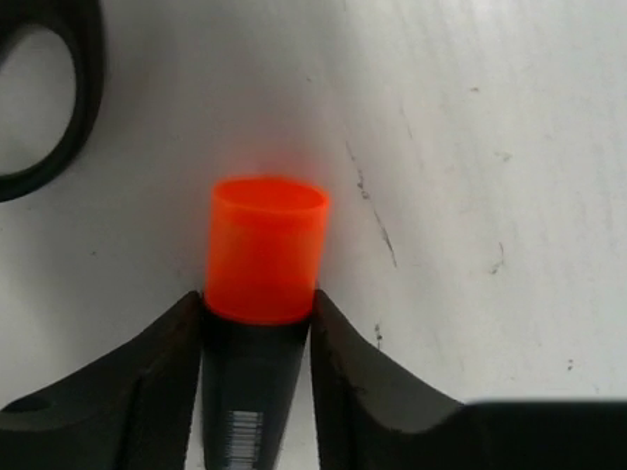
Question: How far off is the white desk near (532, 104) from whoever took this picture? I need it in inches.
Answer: 4.8 in

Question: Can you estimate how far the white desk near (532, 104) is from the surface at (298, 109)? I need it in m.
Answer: 0.051 m

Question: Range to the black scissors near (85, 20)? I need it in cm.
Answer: 10.3 cm

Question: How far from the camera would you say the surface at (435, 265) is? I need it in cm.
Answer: 14.4 cm

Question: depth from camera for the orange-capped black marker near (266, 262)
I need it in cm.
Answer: 12.2 cm

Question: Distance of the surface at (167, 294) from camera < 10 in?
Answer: yes

